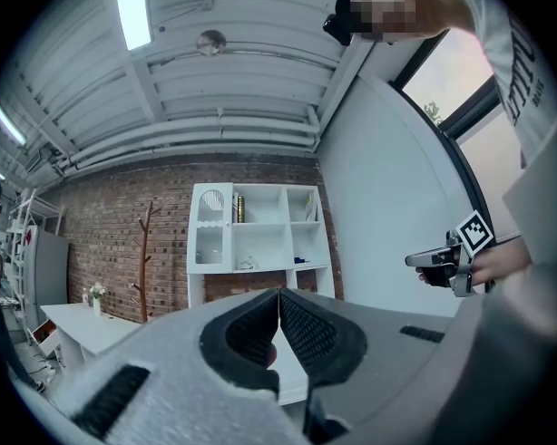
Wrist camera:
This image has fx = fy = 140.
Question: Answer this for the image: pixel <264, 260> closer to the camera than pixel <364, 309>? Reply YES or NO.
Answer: NO

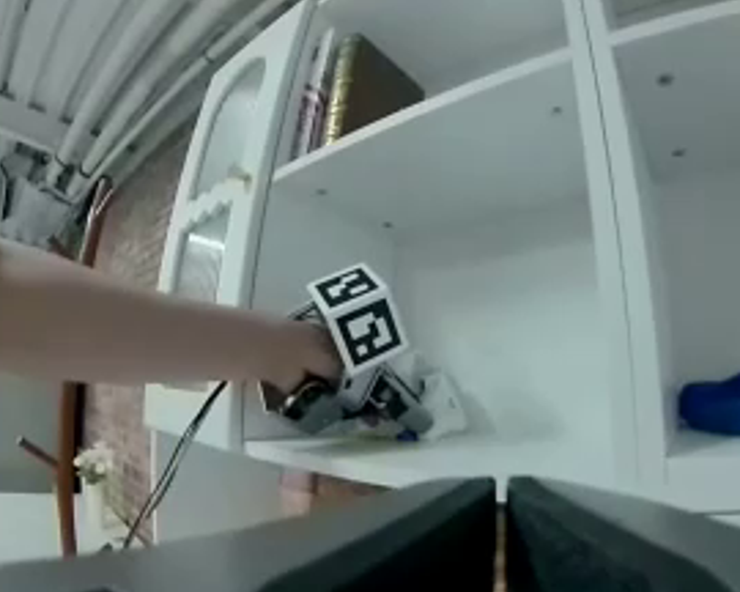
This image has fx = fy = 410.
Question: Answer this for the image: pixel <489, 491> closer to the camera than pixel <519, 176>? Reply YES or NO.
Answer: YES

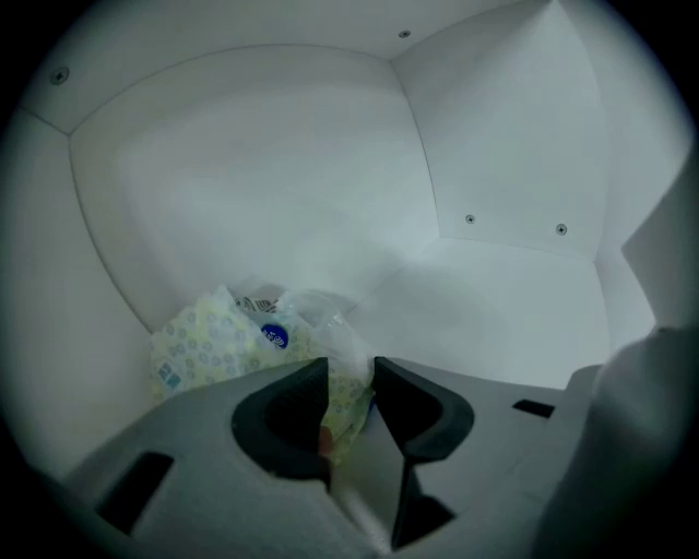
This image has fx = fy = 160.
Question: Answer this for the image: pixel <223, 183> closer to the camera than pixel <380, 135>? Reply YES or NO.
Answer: YES

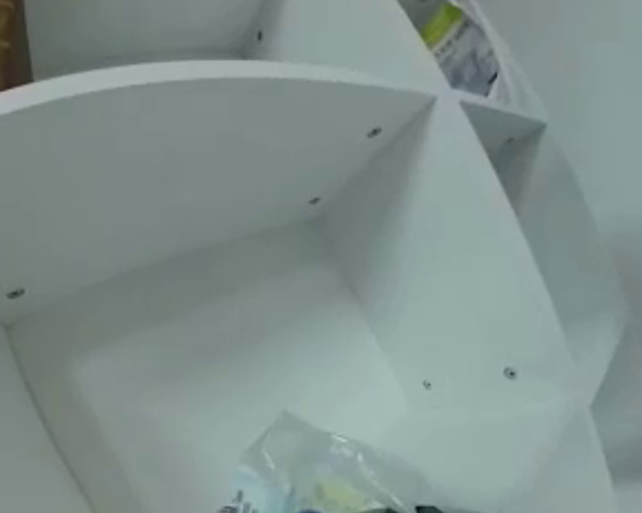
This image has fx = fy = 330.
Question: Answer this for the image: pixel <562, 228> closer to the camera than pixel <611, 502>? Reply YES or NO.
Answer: NO

